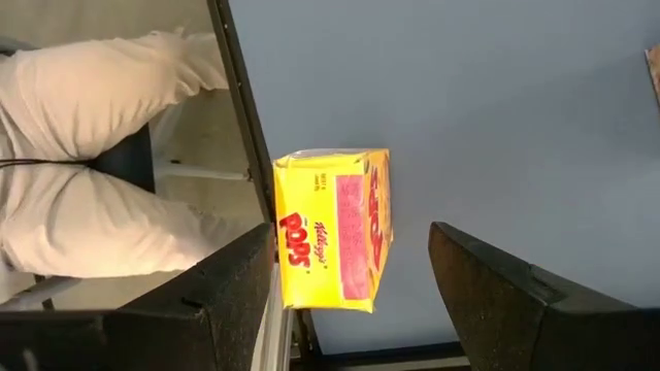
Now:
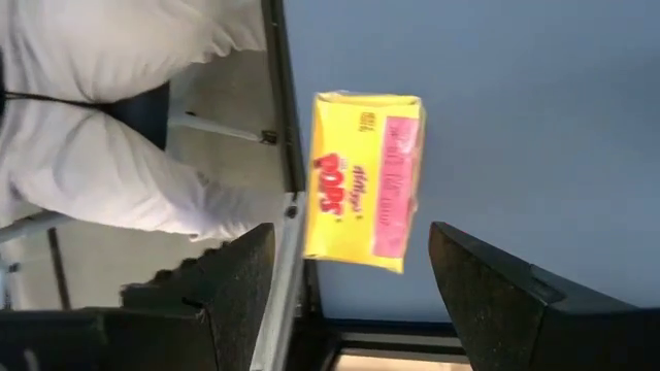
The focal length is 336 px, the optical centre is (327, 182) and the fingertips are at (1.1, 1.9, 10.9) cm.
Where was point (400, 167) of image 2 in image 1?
[355, 219]
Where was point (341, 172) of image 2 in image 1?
[305, 229]
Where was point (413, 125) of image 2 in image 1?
[360, 180]
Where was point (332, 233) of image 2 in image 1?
[304, 283]
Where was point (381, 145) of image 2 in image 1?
[335, 202]
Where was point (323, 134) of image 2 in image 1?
[283, 197]
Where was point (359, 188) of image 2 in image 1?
[321, 241]
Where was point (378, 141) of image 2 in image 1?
[332, 198]
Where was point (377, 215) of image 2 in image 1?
[341, 263]
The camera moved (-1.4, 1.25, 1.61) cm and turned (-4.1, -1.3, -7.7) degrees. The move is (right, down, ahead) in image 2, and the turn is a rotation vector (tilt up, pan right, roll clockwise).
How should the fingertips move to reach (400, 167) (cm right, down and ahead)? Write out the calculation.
In image 1: (355, 219)
Lens distortion: small
With the camera's turn undone = (355, 219) rotated by (4.1, 1.3, 7.7) degrees = (359, 199)
Parallax in x = 359 − 400 = -41 px
Pixels from centre = 359 − 327 = 32 px
Depth = (focal length × move right − pixels from centre × move ahead) ÷ parallax = (336 × (-1.4) − 32 × 1.61) ÷ (-41) = (-470.4 − 51.52) ÷ (-41) = -521.92 ÷ (-41) = 12.7 cm
Right of the camera = (x − centre x) × depth ÷ focal length = (400 − 327) × 12.7 ÷ 336 = 2.8 cm
Down from the camera = (y − centre y) × depth ÷ focal length = (167 − 182) × 12.7 ÷ 336 = -0.6 cm
Offset = (right, down, depth) − fingertips = (2.8, -0.6, 12.7) − (1.1, 1.9, 10.9) = (1.7, -2.5, 1.8) cm
Would the fingertips close on that exact spot? no
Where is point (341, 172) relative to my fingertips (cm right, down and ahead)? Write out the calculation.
In image 1: (305, 229)
Lens distortion: small
With the camera's turn undone = (305, 229) rotated by (4.1, 1.3, 7.7) degrees = (308, 202)
Parallax in x = 308 − 341 = -33 px
Pixels from centre = 308 − 327 = -19 px
Depth = (focal length × move right − pixels from centre × move ahead) ÷ parallax = (336 × (-1.4) − (-19) × 1.61) ÷ (-33) = (-470.4 − (-30.59)) ÷ (-33) = -439.81 ÷ (-33) = 13.3 cm
Right of the camera = (x − centre x) × depth ÷ focal length = (341 − 327) × 13.3 ÷ 336 = 0.6 cm
Down from the camera = (y − centre y) × depth ÷ focal length = (172 − 182) × 13.3 ÷ 336 = -0.4 cm
Offset = (right, down, depth) − fingertips = (0.6, -0.4, 13.3) − (1.1, 1.9, 10.9) = (-0.5, -2.3, 2.4) cm
Would the fingertips close on that exact spot? no
